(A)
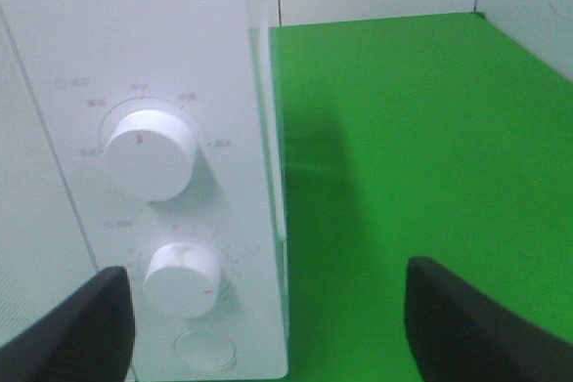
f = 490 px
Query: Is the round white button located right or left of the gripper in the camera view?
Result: Left.
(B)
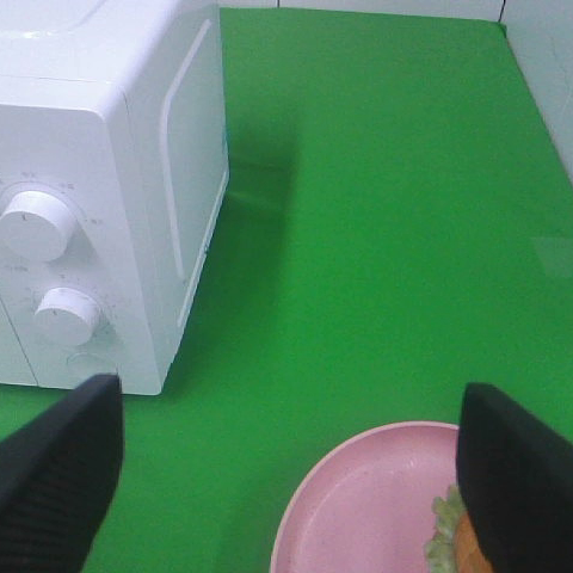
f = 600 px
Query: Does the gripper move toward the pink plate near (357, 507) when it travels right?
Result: Yes.
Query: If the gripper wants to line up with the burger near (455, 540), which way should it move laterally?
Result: Right.
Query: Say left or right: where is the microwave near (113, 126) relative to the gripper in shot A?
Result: Left.
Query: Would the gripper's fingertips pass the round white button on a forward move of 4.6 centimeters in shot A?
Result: No.
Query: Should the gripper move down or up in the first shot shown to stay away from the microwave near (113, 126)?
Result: Down.
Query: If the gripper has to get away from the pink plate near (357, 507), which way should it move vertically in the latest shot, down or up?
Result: Up.
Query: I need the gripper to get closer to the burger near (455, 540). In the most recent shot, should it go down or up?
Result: Down.
